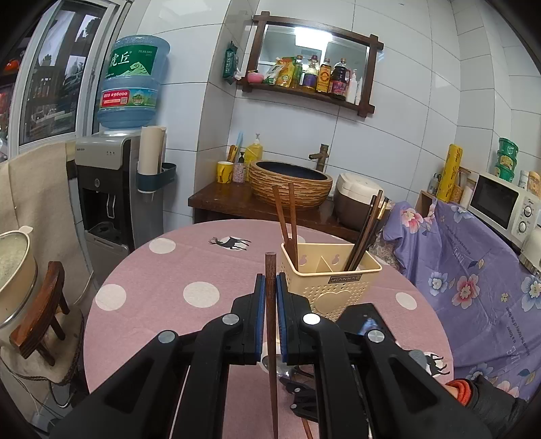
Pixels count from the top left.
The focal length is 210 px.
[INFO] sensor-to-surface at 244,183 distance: 109.9 cm.
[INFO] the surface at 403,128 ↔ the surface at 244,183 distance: 102.6 cm.
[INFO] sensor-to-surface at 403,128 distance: 97.4 cm.
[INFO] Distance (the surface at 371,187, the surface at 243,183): 65.6 cm.
